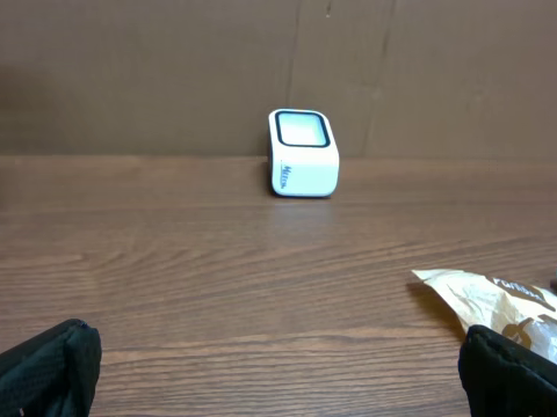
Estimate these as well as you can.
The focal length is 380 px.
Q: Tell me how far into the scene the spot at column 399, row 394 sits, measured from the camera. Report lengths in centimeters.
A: 27.2 cm.
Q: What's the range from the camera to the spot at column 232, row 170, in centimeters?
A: 57.1 cm.
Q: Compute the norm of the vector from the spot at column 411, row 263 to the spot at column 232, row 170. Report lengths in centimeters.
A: 29.2 cm.
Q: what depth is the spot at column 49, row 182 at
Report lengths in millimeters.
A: 493 mm.
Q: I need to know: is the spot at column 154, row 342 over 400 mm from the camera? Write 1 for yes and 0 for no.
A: 0
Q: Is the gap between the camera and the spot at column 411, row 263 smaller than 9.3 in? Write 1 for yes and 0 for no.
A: 0
